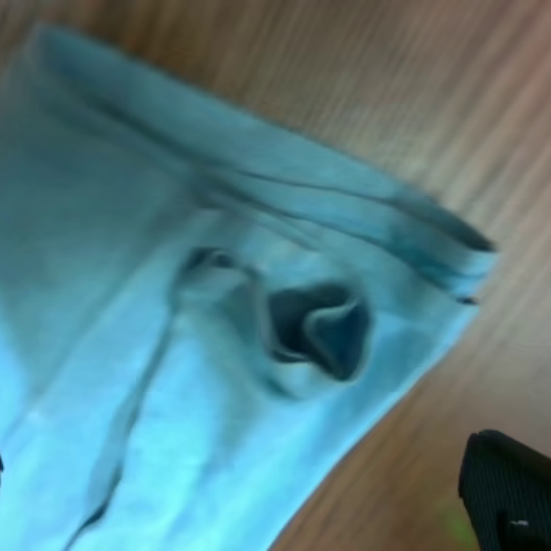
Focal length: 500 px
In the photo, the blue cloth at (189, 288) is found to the left of the gripper.
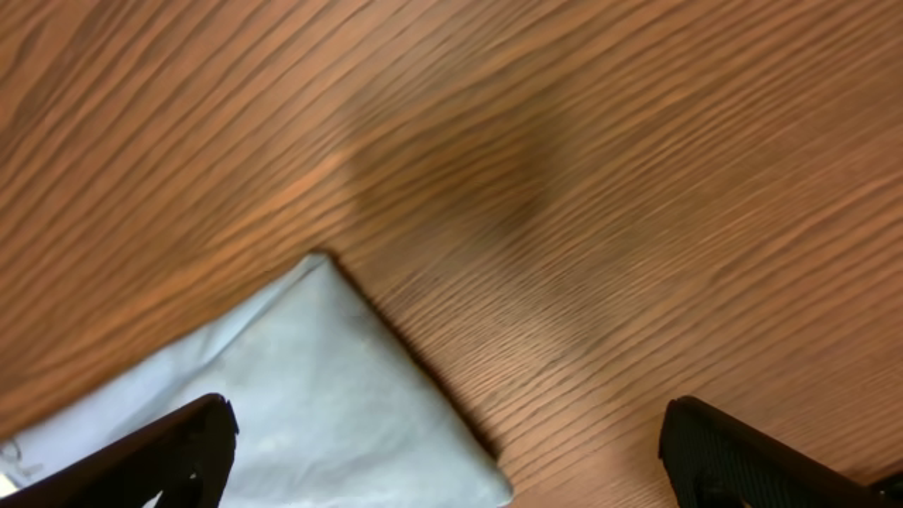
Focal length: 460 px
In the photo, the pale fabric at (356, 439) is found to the left of the gripper.
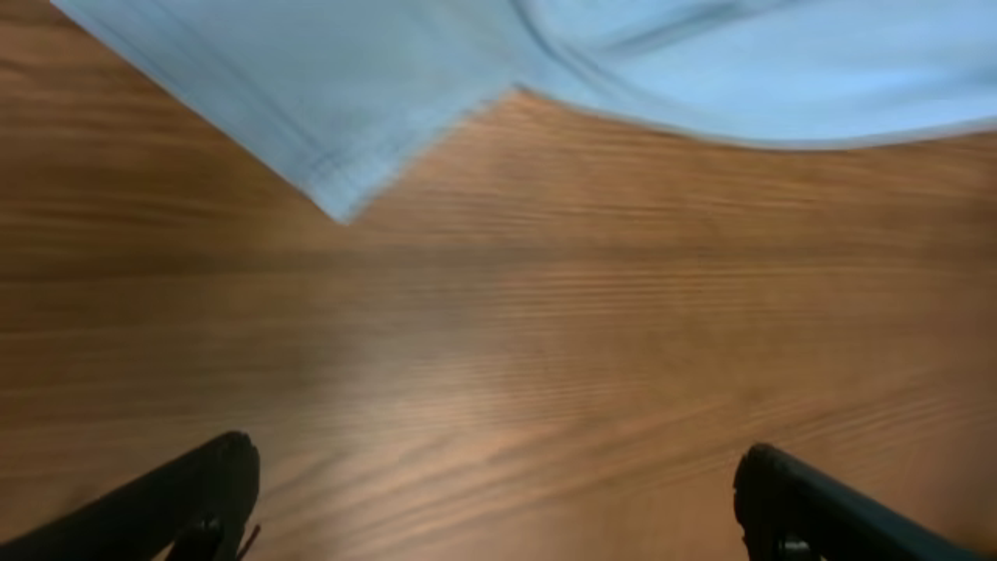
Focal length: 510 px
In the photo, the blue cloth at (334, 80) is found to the left of the gripper.
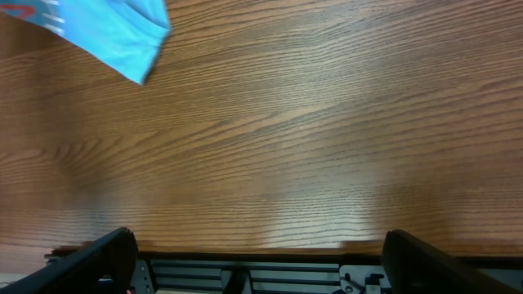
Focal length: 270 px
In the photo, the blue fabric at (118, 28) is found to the left of the gripper.
